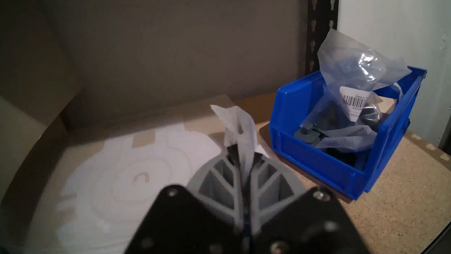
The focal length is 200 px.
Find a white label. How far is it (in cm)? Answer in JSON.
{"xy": [355, 98], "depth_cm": 17.7}
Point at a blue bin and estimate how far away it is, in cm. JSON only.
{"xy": [298, 96], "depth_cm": 21.6}
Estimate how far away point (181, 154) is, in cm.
16.6
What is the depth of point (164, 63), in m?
0.304
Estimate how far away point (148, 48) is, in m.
0.287
